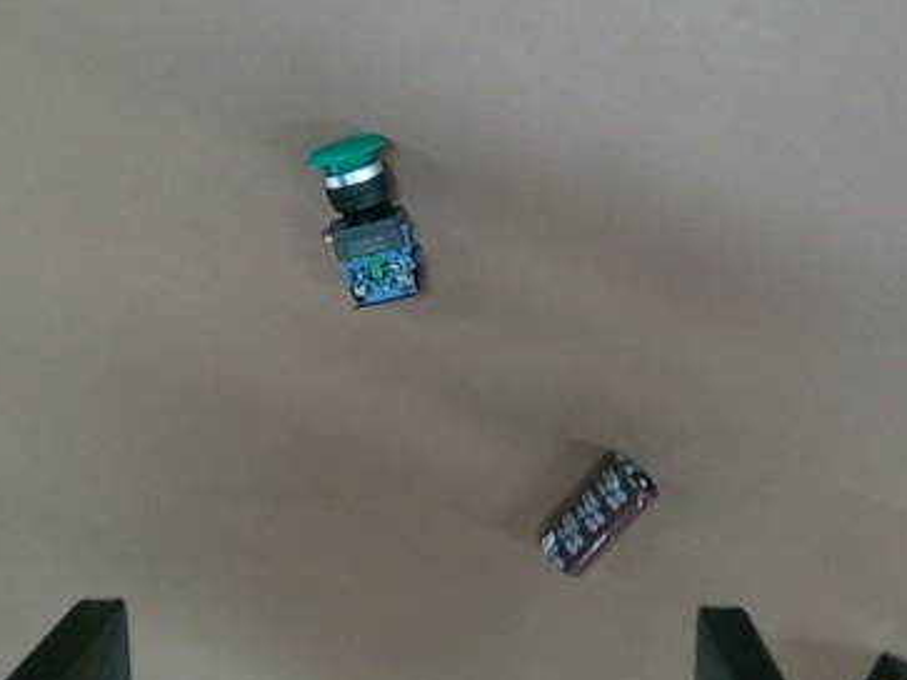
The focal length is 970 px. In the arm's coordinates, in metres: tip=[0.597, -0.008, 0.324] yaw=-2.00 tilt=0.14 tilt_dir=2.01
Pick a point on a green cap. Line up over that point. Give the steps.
Green cap: pixel (356, 151)
Where the gripper would land: (517, 253)
Offset right in the picture ≈ -0.072 m
Offset up in the picture ≈ 0.054 m
Picture right, in the arm's axes = (cos(yaw), sin(yaw)) = (cos(-2.00), sin(-2.00)) = (-0.416, -0.909)
Picture up, in the arm's axes = (-sin(yaw), cos(yaw)) = (0.909, -0.416)
Move = offset right × picture right + offset up × picture up = -0.072 × (-0.416, -0.909) + 0.054 × (0.909, -0.416) = (0.079, 0.043) m
New position = tip + move = (0.597, -0.008) + (0.079, 0.043) = (0.676, 0.035) m
Distance to move = √(0.079² + 0.043²) = 0.090 m
Lined up to begin with (within 0.02 m)? 0.090 ≥ 0.02, so no
